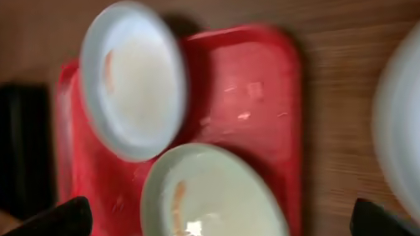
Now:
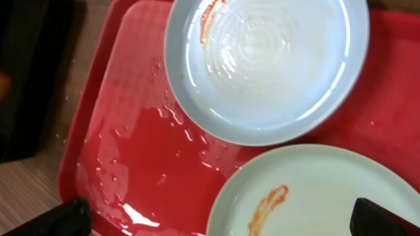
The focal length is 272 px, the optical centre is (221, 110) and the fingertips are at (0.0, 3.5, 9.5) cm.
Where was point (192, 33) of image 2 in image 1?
[102, 90]
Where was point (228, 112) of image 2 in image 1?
[139, 139]
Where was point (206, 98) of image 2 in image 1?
[125, 134]
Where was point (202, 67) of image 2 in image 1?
[117, 111]
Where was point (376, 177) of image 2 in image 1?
[225, 156]
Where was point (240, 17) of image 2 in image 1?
[124, 69]
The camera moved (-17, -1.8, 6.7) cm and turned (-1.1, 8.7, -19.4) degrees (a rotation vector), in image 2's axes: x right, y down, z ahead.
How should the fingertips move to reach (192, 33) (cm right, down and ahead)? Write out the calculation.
Match in image 1: (102, 90)
Lens distortion: small
Corrected for the turn = (102, 90) rotated by (1.1, -8.7, 19.4) degrees = (65, 34)
Parallax in x = 65 - 192 = -127 px
Pixels from centre = 65 - 221 = -156 px
Depth = (focal length * move right - pixels from centre * move ahead) / parallax = (272 * (-17) - (-156) * 6.7) / (-127) = (-4624 - (-1045.2)) / (-127) = -3578.8 / (-127) = 28.2 cm
Right of the camera = (x - centre x) * depth / focal length = (192 - 221) * 28.2 / 272 = -3.0 cm
Down from the camera = (y - centre y) * depth / focal length = (33 - 110) * 28.2 / 272 = -8.0 cm
From the fingertips = (right, down, depth) - fingertips = (-3.0, -8.0, 28.2) - (0.0, 3.5, 9.5) = (-3.0, -11.5, 18.7) cm
Between the fingers? no
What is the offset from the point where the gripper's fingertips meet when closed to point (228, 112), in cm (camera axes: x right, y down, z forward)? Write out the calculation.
Match in image 1: (139, 139)
Lens distortion: small
Corrected for the turn = (139, 139) rotated by (1.1, -8.7, 19.4) degrees = (88, 98)
Parallax in x = 88 - 228 = -140 px
Pixels from centre = 88 - 221 = -133 px
Depth = (focal length * move right - pixels from centre * move ahead) / parallax = (272 * (-17) - (-133) * 6.7) / (-140) = (-4624 - (-891.1)) / (-140) = -3732.9 / (-140) = 26.7 cm
Right of the camera = (x - centre x) * depth / focal length = (228 - 221) * 26.7 / 272 = 0.7 cm
Down from the camera = (y - centre y) * depth / focal length = (112 - 110) * 26.7 / 272 = 0.2 cm
From the fingertips = (right, down, depth) - fingertips = (0.7, 0.2, 26.7) - (0.0, 3.5, 9.5) = (0.7, -3.3, 17.2) cm
Between the fingers? no
